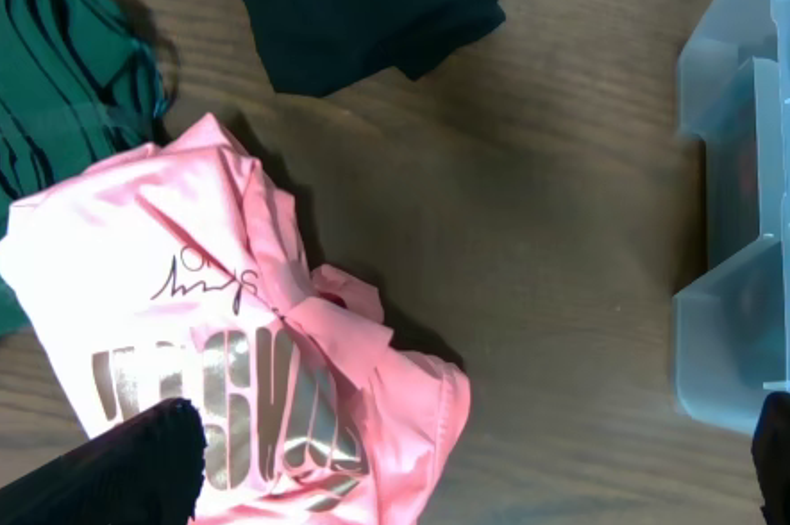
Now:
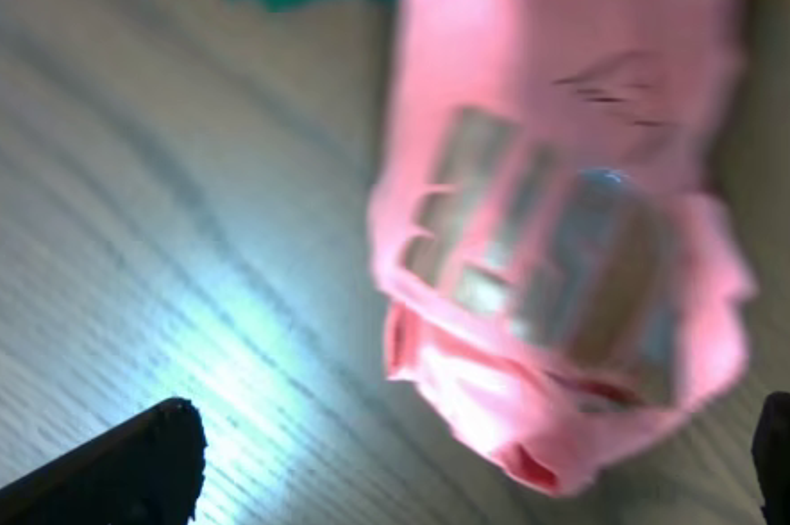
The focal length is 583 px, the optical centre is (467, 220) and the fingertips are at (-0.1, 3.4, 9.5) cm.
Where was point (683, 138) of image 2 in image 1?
[267, 275]
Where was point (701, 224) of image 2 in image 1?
[322, 318]
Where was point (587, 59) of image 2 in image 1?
[161, 272]
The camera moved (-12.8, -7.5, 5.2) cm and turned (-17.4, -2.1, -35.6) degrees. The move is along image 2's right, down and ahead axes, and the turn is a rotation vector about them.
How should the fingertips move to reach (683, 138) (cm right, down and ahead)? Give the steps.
Match in image 1: (267, 275)
Lens distortion: small
Without the rotation = (267, 275) rotated by (17.4, 2.1, 35.6) degrees = (341, -19)
Disparity in x = 341 − 683 = -342 px
Pixels from centre = 341 − 467 = -126 px
Depth = (focal length × move right − pixels from centre × move ahead) / disparity = (583 × (-12.8) − (-126) × 5.2) / (-342) = (-7462.4 − (-655.2)) / (-342) = -6807.2 / (-342) = 19.9 cm
Right of the camera = (x − centre x) × depth / focal length = (683 − 467) × 19.9 / 583 = 7.4 cm
Down from the camera = (y − centre y) × depth / focal length = (138 − 220) × 19.9 / 583 = -2.8 cm
Offset = (right, down, depth) − fingertips = (7.4, -2.8, 19.9) − (-0.1, 3.4, 9.5) = (7.5, -6.2, 10.4) cm
Between the fingers? no
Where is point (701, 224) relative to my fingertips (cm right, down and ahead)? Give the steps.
Match in image 1: (322, 318)
Lens distortion: small
Without the rotation = (322, 318) rotated by (17.4, 2.1, 35.6) degrees = (365, 53)
Disparity in x = 365 − 701 = -336 px
Pixels from centre = 365 − 467 = -102 px
Depth = (focal length × move right − pixels from centre × move ahead) / disparity = (583 × (-12.8) − (-102) × 5.2) / (-336) = (-7462.4 − (-530.4)) / (-336) = -6932 / (-336) = 20.6 cm
Right of the camera = (x − centre x) × depth / focal length = (701 − 467) × 20.6 / 583 = 8.3 cm
Down from the camera = (y − centre y) × depth / focal length = (224 − 220) × 20.6 / 583 = 0.1 cm
Offset = (right, down, depth) − fingertips = (8.3, 0.1, 20.6) − (-0.1, 3.4, 9.5) = (8.4, -3.3, 11.1) cm
Between the fingers? no
